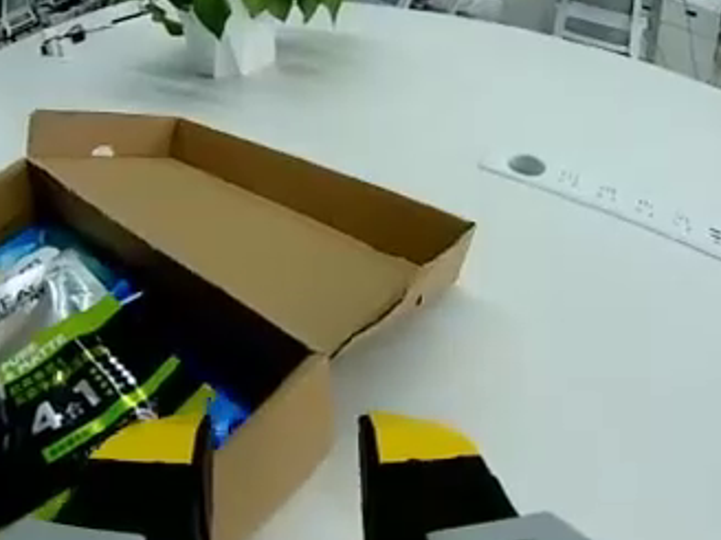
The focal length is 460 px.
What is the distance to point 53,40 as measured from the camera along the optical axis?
0.83m

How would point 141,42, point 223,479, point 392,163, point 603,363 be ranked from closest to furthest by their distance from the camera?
point 223,479
point 603,363
point 392,163
point 141,42

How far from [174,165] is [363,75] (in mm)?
340

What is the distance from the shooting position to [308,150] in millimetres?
454

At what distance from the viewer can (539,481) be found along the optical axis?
211mm

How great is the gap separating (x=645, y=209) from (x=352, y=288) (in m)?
0.31

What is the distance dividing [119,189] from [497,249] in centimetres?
27.6

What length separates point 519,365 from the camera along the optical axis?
0.27 m

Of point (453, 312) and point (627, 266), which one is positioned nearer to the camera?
point (453, 312)

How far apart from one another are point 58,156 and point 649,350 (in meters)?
0.46

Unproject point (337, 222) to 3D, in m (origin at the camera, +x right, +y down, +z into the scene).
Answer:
(-0.016, -0.034, 0.329)

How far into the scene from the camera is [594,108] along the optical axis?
21.27 inches

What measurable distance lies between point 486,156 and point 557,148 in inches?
3.63

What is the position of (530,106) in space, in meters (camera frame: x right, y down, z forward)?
(0.223, -0.199, 0.537)

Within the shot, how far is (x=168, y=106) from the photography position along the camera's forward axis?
21.77 inches

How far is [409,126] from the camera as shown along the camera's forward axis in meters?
0.49

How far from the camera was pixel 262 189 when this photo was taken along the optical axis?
1.170 feet

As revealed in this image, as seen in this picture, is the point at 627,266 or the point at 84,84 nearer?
the point at 627,266

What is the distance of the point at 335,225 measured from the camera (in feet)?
1.08

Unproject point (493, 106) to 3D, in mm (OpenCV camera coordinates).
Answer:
(170, -196, 534)

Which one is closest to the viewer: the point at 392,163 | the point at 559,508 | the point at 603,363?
the point at 559,508

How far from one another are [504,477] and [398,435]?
14.7 centimetres

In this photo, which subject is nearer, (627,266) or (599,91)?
(627,266)
